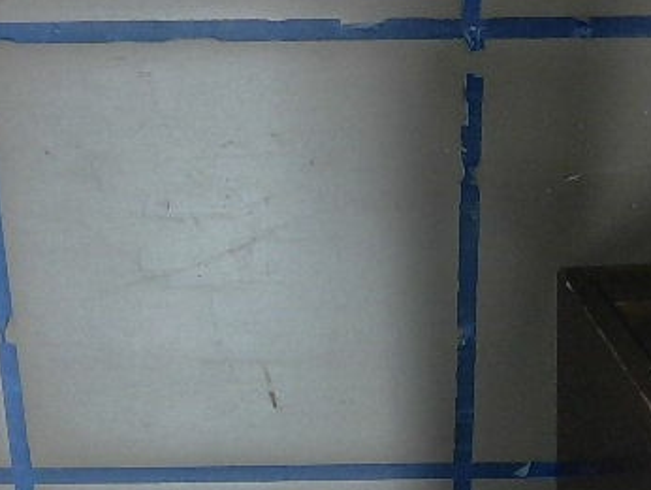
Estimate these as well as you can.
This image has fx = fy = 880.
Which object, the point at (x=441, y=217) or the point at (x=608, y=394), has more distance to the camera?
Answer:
the point at (x=441, y=217)
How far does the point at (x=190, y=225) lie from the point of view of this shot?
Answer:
0.460 m
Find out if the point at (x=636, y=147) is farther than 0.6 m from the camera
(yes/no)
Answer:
no
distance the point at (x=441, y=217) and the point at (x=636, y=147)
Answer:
0.105 m
